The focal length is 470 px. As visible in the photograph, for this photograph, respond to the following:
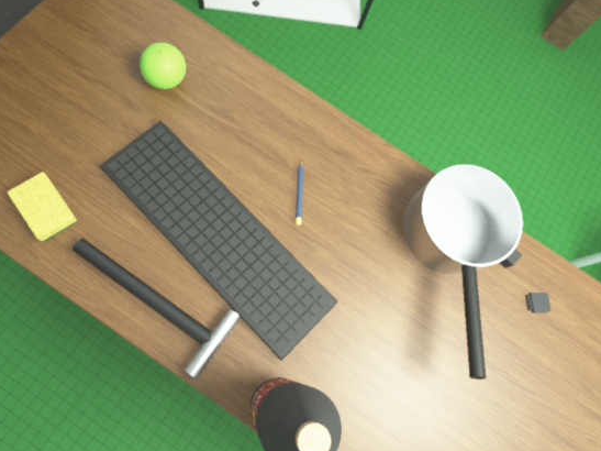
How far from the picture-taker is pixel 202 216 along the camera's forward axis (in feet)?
2.551

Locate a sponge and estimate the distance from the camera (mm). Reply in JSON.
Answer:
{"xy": [42, 207], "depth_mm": 732}

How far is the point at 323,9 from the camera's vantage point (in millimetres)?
1769

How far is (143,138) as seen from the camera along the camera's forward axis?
2.619 feet

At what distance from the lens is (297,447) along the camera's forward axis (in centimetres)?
44.6

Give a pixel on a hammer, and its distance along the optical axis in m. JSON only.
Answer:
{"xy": [164, 308], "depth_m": 0.719}

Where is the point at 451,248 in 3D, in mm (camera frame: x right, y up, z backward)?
(266, -40, -840)

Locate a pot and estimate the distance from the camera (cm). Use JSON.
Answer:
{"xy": [467, 232], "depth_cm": 85.2}

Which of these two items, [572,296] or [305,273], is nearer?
[305,273]

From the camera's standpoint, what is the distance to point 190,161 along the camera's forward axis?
2.614ft

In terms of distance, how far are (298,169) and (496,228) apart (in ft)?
1.195

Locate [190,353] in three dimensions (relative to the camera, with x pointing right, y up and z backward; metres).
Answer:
(-0.170, -0.197, -0.732)

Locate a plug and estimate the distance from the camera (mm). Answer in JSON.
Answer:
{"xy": [537, 303], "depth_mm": 832}

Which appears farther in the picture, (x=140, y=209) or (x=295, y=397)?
(x=140, y=209)

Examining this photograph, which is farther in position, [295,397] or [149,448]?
[149,448]

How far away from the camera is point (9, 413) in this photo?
127.3 cm

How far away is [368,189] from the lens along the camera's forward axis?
2.790 ft

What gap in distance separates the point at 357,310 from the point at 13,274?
1091mm

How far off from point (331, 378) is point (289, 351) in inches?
3.19

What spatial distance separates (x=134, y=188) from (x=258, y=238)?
219 mm

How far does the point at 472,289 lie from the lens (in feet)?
2.361
